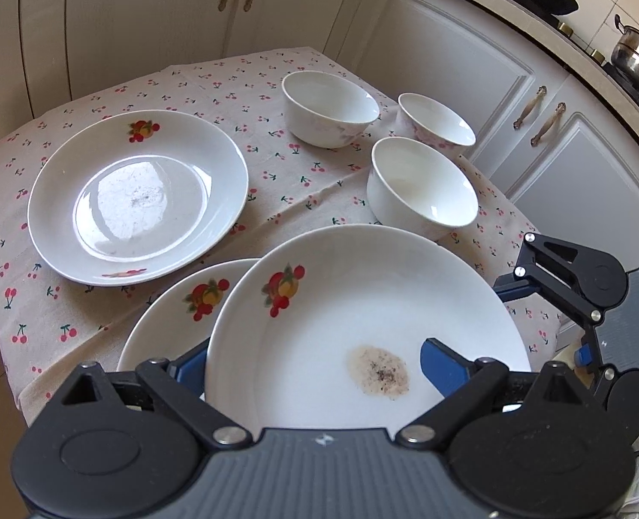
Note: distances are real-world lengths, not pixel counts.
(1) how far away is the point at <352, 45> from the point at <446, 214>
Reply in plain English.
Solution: The point at <446, 214> and the point at <352, 45> sit about 78.9 centimetres from each other.
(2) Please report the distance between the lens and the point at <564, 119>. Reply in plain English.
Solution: The point at <564, 119> has a depth from the camera of 52.0 centimetres.
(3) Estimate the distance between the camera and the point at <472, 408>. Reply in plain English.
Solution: The distance between the camera and the point at <472, 408> comes out to 6.6 centimetres.
